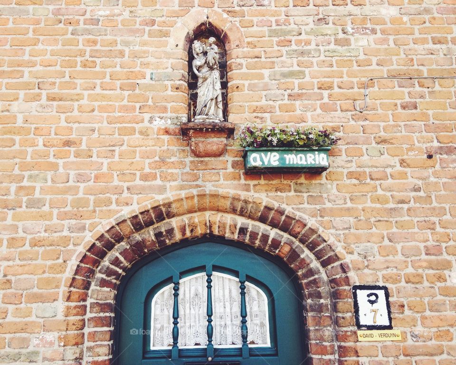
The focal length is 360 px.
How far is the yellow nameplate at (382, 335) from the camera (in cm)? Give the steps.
Edge pixels: (357, 336), (401, 335)
Physical size ~ 32.3 cm
Size in the image = sqrt((401 - 357)**2 + (336 - 335)**2) = 44 px
Distance = focal length * physical size / size in the image = 360 * 32.3 / 44 = 264.3 cm
